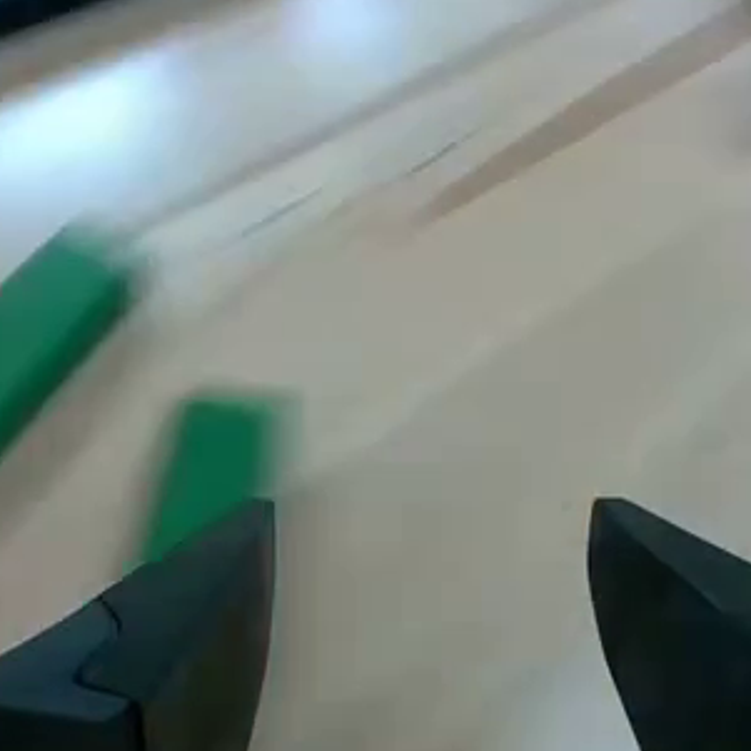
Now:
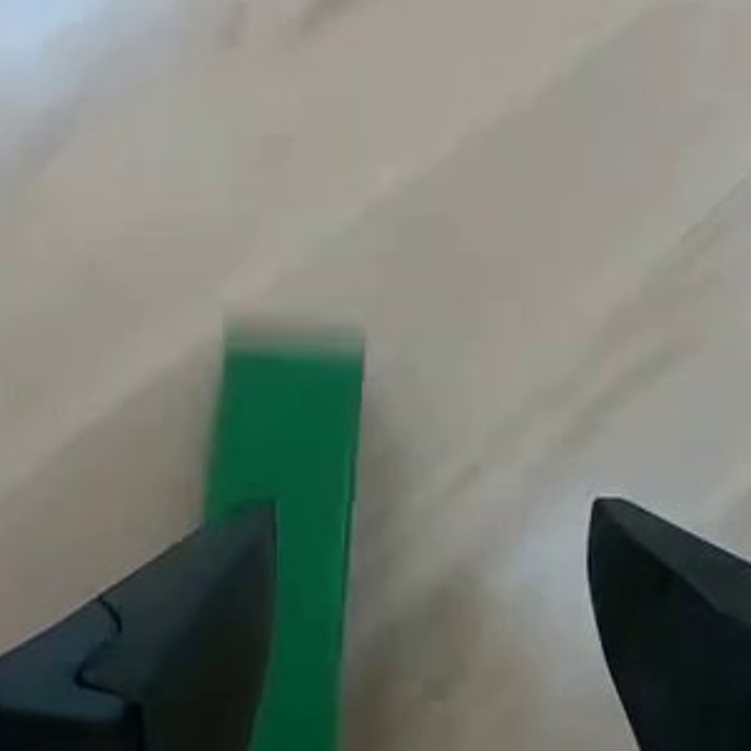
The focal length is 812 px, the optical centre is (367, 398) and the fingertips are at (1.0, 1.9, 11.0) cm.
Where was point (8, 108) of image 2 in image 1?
[206, 279]
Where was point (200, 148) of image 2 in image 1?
[345, 313]
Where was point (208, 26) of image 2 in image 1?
[361, 218]
